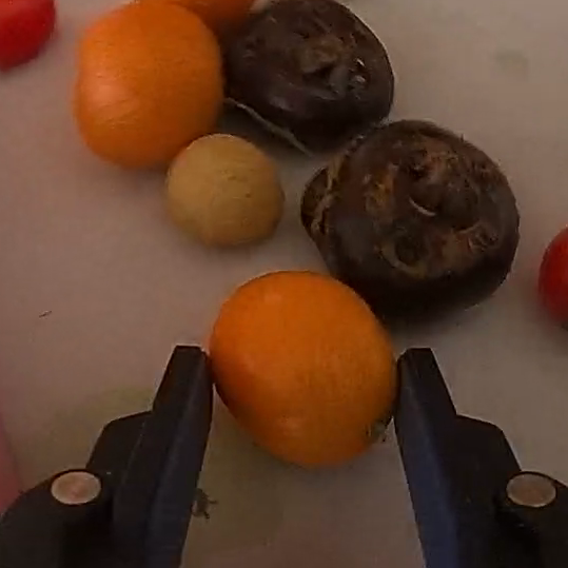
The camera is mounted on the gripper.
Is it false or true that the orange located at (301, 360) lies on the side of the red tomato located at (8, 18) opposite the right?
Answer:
False.
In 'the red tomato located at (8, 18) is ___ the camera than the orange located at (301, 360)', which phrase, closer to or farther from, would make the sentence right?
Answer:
Farther from.
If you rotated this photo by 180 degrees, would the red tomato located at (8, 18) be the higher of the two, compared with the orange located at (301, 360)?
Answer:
No.
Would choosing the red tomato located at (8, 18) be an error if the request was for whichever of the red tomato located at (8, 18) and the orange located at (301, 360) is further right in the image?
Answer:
Yes.
